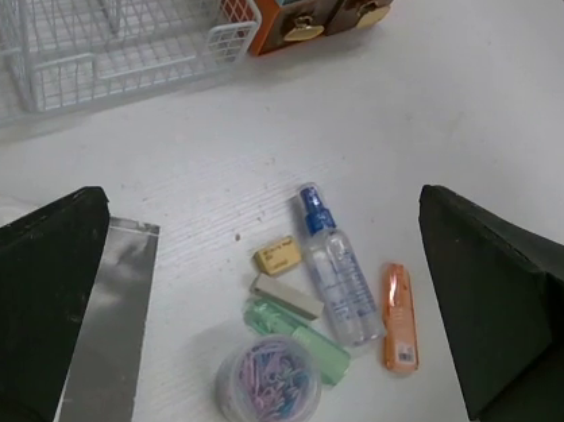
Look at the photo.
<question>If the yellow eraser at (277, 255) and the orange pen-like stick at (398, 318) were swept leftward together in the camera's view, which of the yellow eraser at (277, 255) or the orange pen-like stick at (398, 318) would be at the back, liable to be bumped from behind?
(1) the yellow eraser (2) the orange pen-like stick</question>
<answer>(2) the orange pen-like stick</answer>
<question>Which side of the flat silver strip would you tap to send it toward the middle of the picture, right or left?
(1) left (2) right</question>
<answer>(1) left</answer>
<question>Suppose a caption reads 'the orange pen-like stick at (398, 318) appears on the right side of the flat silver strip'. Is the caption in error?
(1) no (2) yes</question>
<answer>(1) no</answer>
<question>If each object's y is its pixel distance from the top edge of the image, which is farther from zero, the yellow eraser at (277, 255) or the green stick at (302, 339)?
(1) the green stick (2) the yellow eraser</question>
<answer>(1) the green stick</answer>
